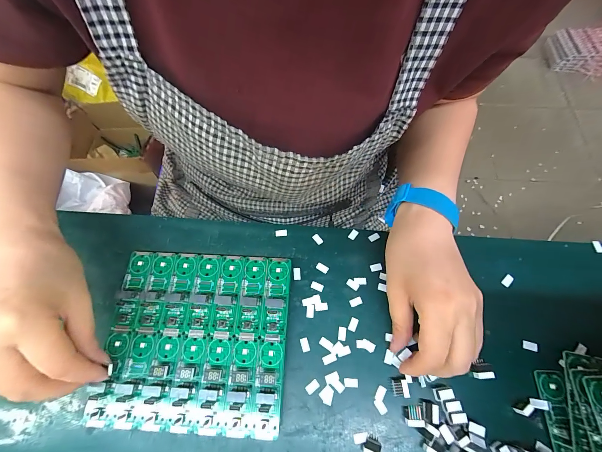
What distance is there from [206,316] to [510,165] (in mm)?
1378

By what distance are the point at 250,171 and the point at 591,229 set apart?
1487 millimetres

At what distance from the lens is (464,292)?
19.4 centimetres

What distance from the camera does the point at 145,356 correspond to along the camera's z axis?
229 millimetres

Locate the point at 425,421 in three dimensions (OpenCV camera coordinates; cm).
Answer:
(9.7, 15.2, 21.3)

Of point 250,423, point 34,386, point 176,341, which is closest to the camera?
point 34,386

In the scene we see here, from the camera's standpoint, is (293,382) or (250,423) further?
(293,382)

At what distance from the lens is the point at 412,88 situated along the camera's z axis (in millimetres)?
206

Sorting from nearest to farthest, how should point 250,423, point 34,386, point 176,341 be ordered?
point 34,386 → point 250,423 → point 176,341

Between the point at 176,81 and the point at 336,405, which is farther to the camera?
the point at 336,405

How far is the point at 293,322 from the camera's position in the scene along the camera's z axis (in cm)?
25.2

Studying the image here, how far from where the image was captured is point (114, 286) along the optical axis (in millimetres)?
270

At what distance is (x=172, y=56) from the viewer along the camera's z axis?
0.580 feet

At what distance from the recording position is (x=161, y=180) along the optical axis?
46.2 centimetres

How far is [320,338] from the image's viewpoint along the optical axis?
24.6 cm

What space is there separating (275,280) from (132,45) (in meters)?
0.201

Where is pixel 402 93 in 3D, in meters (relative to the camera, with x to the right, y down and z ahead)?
(0.076, -0.098, 0.205)

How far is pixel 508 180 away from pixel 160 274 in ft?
4.464

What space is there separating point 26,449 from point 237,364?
17.8cm

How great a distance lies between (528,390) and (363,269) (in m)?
0.166

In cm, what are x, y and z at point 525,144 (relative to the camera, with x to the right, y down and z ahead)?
(94.9, -34.4, 116.4)

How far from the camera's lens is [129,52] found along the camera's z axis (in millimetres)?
181

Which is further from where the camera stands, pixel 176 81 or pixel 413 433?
pixel 413 433
